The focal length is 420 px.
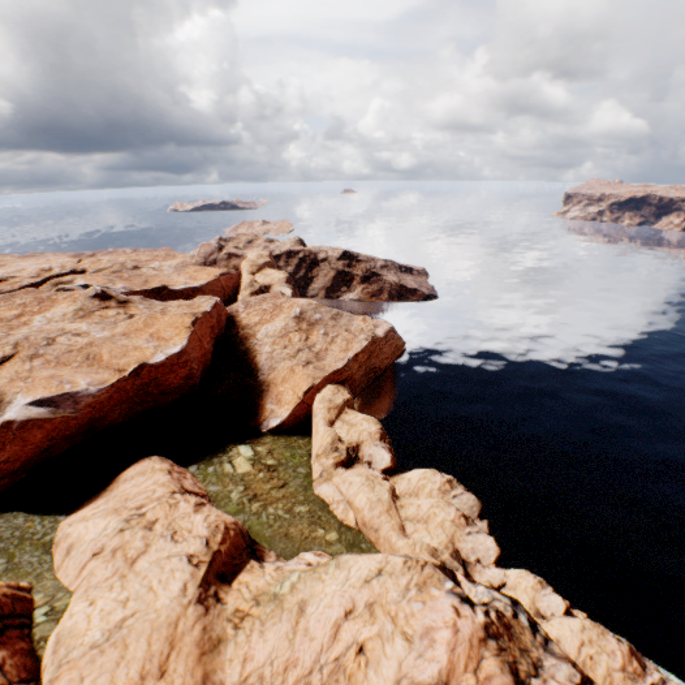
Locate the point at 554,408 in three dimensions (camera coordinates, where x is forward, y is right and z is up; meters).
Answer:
(50.26, 26.09, -8.18)

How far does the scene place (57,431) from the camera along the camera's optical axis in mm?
33287

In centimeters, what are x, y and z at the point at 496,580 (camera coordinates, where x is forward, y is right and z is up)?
(2817, 1064, -1639)

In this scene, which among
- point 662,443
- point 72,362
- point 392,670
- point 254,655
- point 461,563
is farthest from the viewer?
point 662,443

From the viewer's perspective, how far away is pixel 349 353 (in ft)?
169

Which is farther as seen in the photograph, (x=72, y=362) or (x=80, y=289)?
(x=80, y=289)

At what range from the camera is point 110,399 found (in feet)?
121

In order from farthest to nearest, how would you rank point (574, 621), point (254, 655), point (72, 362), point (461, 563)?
1. point (72, 362)
2. point (461, 563)
3. point (574, 621)
4. point (254, 655)

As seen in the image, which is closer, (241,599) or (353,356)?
(241,599)

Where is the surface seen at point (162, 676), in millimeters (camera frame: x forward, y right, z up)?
(18687, -7949, -14813)

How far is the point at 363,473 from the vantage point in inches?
1429

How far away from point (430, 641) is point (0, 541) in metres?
26.9

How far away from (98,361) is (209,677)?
31677 millimetres

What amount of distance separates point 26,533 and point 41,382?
1213 centimetres

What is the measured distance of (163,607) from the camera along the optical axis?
21.5 meters

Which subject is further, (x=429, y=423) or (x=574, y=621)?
(x=429, y=423)

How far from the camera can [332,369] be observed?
48.1m

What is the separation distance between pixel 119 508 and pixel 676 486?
47308 mm

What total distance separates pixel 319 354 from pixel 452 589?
35.7 m

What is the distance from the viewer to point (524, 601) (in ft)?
88.4

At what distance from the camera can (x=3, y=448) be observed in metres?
29.8

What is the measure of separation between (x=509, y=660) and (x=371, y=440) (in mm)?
23579

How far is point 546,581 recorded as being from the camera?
30023mm
